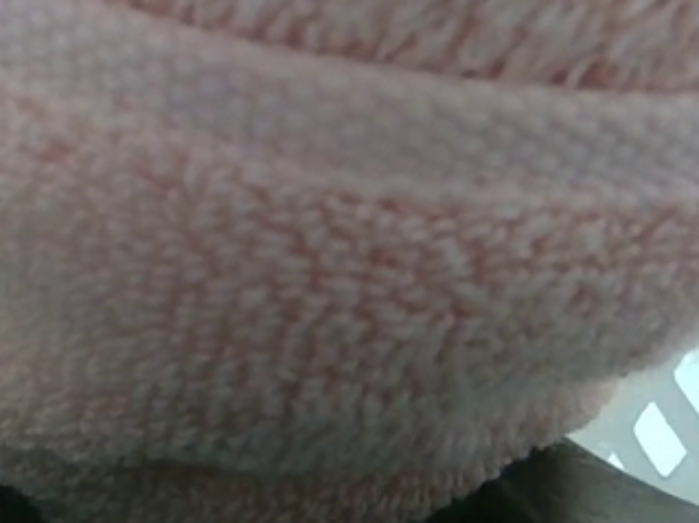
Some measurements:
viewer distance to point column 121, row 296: 6.6 centimeters.
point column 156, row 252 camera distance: 6.4 centimeters.
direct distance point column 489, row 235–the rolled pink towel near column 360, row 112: 1.3 centimeters.
